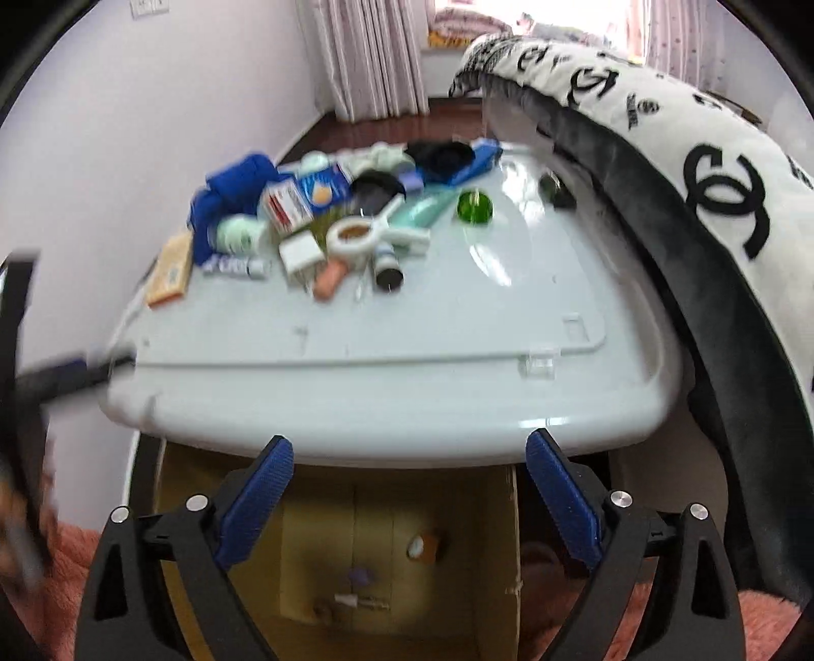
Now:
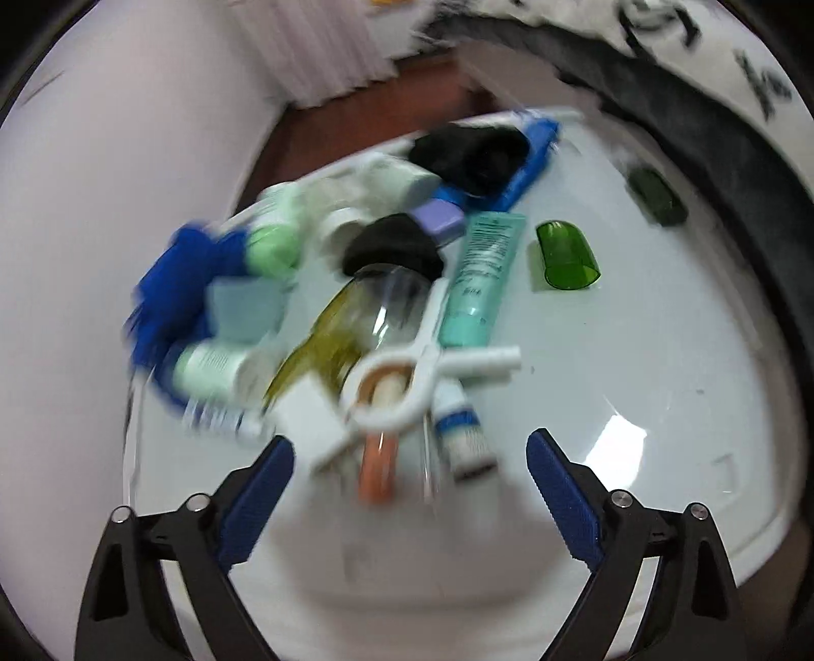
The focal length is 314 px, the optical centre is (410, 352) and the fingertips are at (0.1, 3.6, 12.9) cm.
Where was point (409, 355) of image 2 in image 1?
[370, 223]
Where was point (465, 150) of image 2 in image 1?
[432, 148]
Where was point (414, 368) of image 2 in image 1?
[371, 230]
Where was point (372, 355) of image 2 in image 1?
[349, 220]
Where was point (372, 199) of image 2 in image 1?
[372, 166]
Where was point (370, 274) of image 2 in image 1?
[361, 191]
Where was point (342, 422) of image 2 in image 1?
[320, 248]
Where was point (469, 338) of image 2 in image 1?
[405, 227]
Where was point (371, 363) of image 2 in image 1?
[348, 223]
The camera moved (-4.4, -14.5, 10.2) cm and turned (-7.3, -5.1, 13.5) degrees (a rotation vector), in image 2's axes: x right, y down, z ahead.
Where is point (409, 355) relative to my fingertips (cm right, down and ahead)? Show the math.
Same point in image 1: (370, 223)
Lens distortion: too large to triangulate
Estimated depth ≈ 14.7 cm
Right of the camera = (x − centre x) × depth ÷ focal length = (409 − 410) × 14.7 ÷ 314 = 0.0 cm
Down from the camera = (y − centre y) × depth ÷ focal length = (355 − 352) × 14.7 ÷ 314 = 0.1 cm
From the fingertips = (right, down, depth) − fingertips = (0.0, 0.1, 14.7) − (0.1, 3.6, 12.9) = (-0.1, -3.5, 1.8) cm
Between the fingers? no
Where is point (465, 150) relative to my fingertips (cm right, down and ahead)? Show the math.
Same point in image 1: (432, 148)
Lens distortion: too large to triangulate
Estimated depth ≈ 18.1 cm
Right of the camera ≈ 3.8 cm
Down from the camera ≈ -13.9 cm
From the fingertips = (right, down, depth) − fingertips = (3.8, -13.9, 18.1) − (0.1, 3.6, 12.9) = (3.7, -17.5, 5.2) cm
Between the fingers? no
